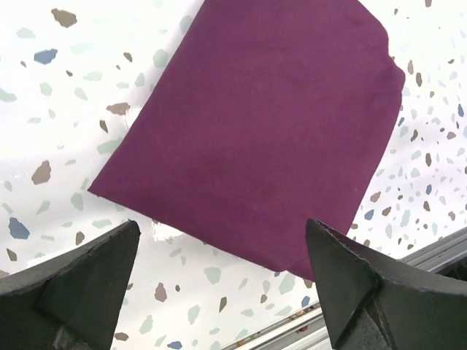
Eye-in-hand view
<question>How far is the fingertip position from the fabric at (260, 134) (meters)? Roughly is fine.</question>
<answer>0.15m</answer>
